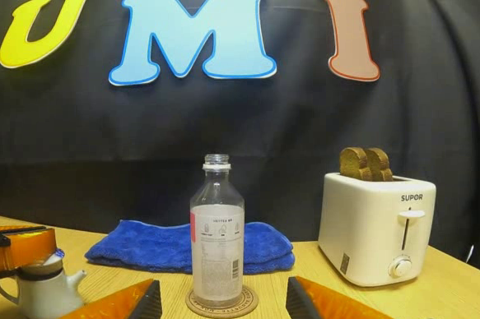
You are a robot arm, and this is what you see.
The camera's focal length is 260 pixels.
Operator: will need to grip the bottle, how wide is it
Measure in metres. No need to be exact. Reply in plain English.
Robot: 0.05 m
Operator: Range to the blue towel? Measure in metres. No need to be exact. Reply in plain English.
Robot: It's 0.41 m away.
